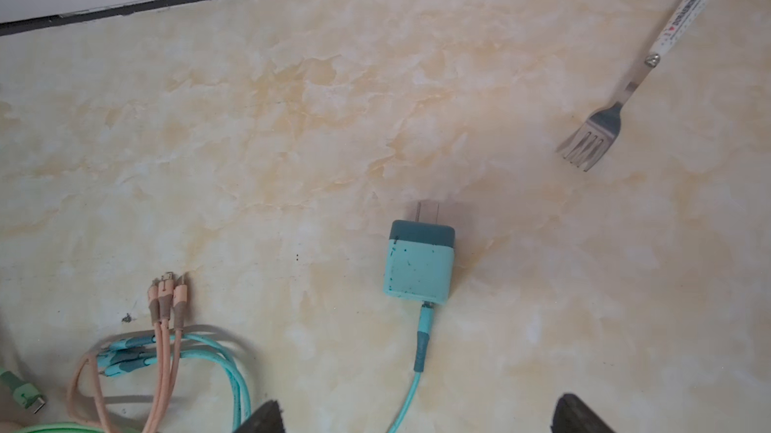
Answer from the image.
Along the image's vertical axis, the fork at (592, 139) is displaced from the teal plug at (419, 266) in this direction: up.
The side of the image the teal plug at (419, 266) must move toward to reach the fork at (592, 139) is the right.
